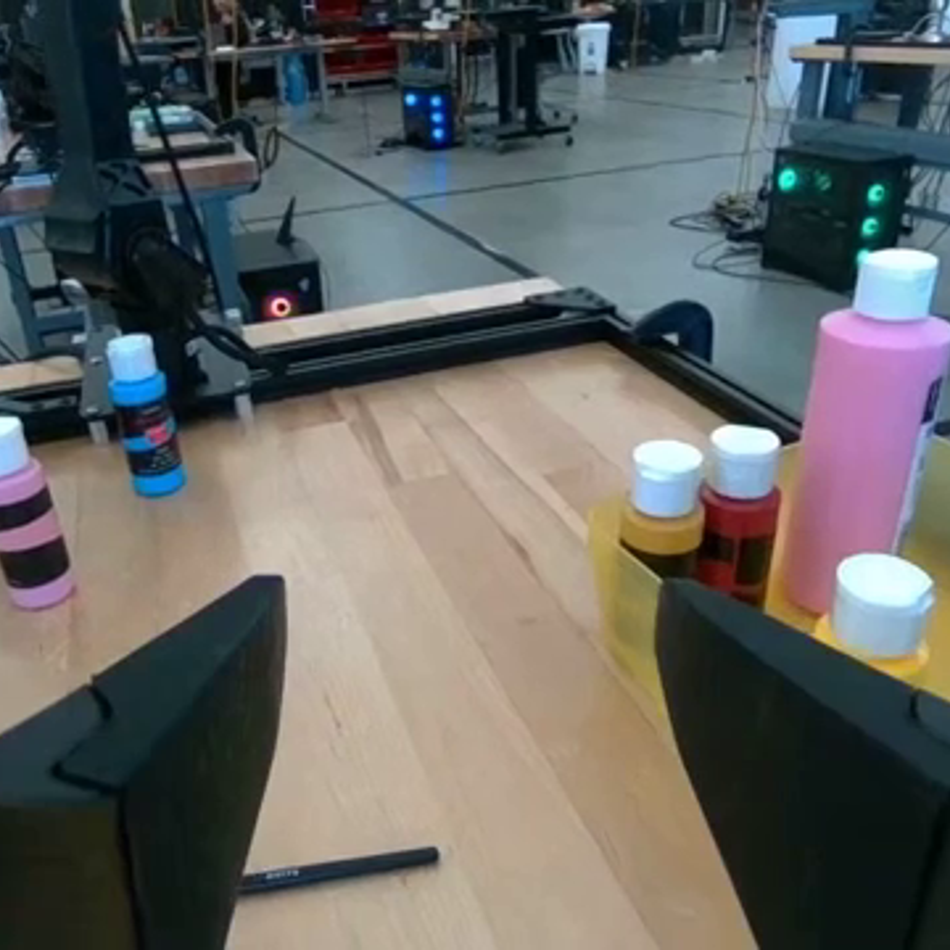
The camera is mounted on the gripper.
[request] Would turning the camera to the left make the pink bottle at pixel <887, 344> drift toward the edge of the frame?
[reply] Yes
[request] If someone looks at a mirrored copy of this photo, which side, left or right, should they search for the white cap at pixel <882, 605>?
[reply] Left
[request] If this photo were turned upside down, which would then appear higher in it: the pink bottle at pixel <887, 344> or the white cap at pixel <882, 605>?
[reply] The white cap
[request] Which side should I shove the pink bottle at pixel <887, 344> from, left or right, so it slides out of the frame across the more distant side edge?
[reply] Right
